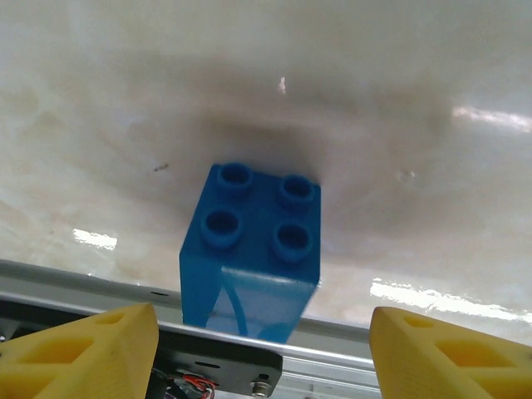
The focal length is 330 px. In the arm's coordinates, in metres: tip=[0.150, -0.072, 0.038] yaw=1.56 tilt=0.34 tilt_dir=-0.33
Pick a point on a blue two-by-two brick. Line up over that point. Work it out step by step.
Blue two-by-two brick: pixel (253, 249)
Where the gripper would land: (263, 321)
Offset right in the picture ≈ -0.003 m
Offset up in the picture ≈ 0.029 m
Picture right, in the arm's axes = (cos(yaw), sin(yaw)) = (cos(1.56), sin(1.56)) = (0.011, 1.000)
Picture up, in the arm's axes = (-sin(yaw), cos(yaw)) = (-1.000, 0.011)
Move = offset right × picture right + offset up × picture up = -0.003 × (0.011, 1.000) + 0.029 × (-1.000, 0.011) = (-0.029, -0.003) m
Target = tip + move = (0.150, -0.072) + (-0.029, -0.003) = (0.121, -0.075) m
Distance to move = √((-0.029)² + (-0.003)²) = 0.029 m
Lined up to begin with (within 0.02 m)? 0.029 ≥ 0.02, so no
